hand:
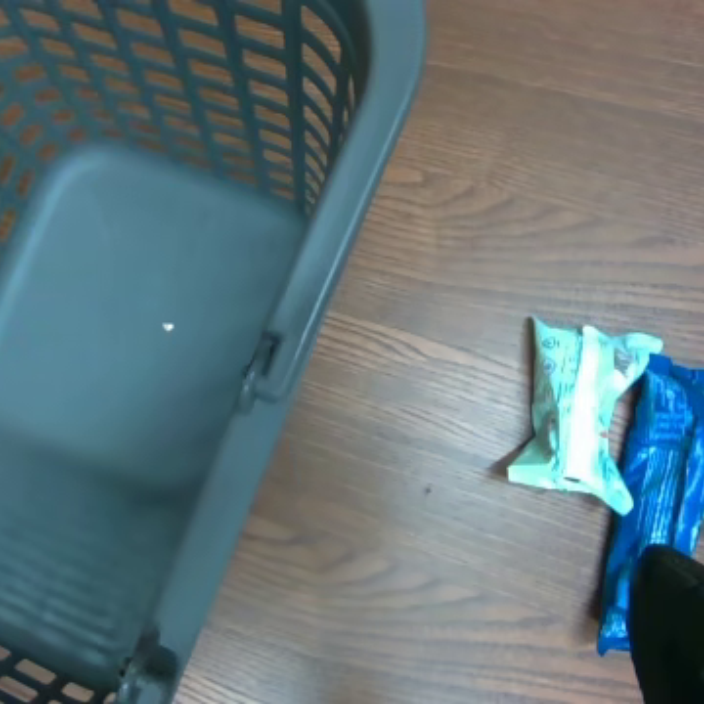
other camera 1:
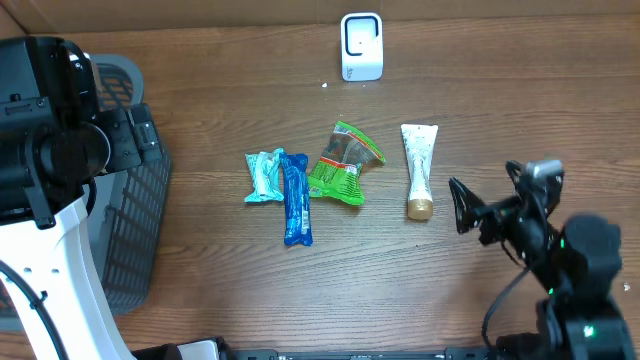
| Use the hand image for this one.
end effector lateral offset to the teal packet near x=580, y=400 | 18.7 cm right |
